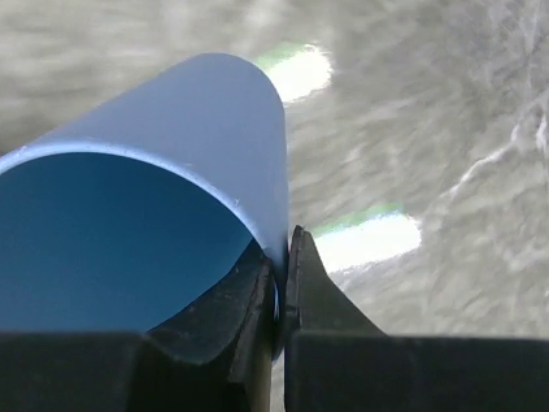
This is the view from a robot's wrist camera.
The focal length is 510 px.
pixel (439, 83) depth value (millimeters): 323
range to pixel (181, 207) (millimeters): 216
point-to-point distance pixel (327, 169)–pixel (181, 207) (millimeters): 176
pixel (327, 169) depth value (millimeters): 371
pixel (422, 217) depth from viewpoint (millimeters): 358
